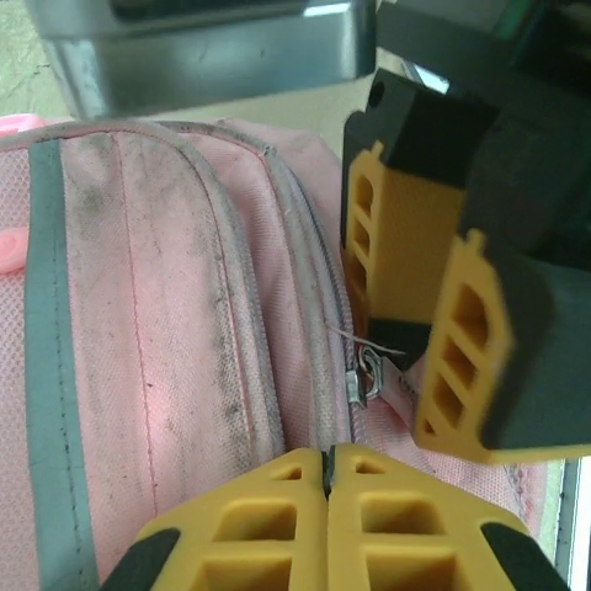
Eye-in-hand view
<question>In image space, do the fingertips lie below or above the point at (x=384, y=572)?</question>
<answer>Above.</answer>
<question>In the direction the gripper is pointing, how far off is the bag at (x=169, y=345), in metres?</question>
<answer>Approx. 0.029m.</answer>
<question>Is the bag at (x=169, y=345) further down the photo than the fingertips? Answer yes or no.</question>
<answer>No.</answer>
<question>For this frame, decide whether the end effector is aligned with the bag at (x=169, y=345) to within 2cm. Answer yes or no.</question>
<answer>No.</answer>
